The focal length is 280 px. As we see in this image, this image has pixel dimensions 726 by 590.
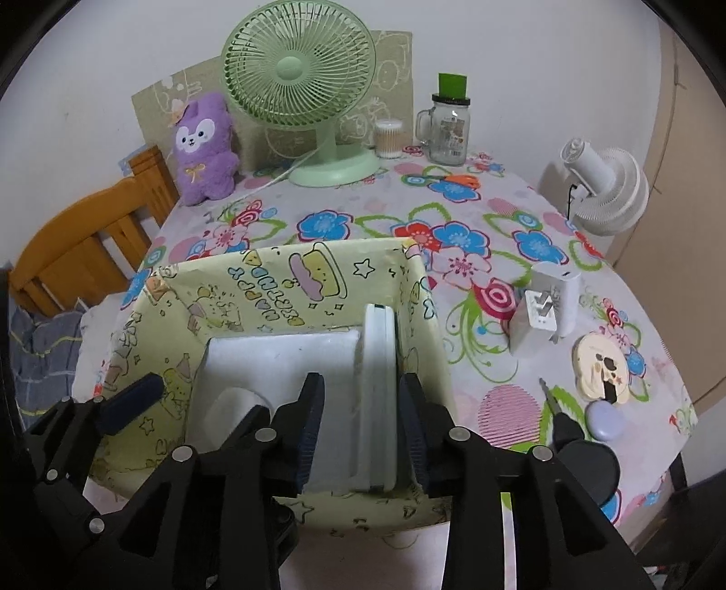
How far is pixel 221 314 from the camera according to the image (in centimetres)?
20.8

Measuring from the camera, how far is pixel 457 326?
24.2cm

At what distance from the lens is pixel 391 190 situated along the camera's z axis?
1.336ft

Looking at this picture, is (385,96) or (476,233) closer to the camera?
(476,233)

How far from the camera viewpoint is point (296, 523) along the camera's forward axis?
0.07m

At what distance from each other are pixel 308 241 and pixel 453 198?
22.8cm

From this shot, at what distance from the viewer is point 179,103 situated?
36.1 cm

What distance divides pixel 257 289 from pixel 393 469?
5.74 inches

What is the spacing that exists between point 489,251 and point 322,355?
0.23m

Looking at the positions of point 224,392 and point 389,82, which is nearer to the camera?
point 224,392

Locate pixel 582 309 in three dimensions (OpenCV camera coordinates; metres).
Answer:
(0.248, -0.002, 0.240)

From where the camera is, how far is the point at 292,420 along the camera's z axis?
0.09 meters

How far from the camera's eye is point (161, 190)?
17.89 inches

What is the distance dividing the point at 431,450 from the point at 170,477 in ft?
0.24

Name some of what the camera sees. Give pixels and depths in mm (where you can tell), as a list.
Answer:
- round cream mirror (601, 363)
- white charger (545, 309): 193 mm
- white oval case (236, 404): 190 mm
- screwdriver (563, 422): 169 mm
- lilac case (604, 420)
- yellow cartoon-print box (282, 286): 189 mm

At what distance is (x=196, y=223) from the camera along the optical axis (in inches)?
15.96

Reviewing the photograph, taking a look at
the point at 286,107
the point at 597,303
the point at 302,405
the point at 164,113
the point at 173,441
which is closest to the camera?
the point at 302,405

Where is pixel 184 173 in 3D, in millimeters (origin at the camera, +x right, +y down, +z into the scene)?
(-331, -259, 403)
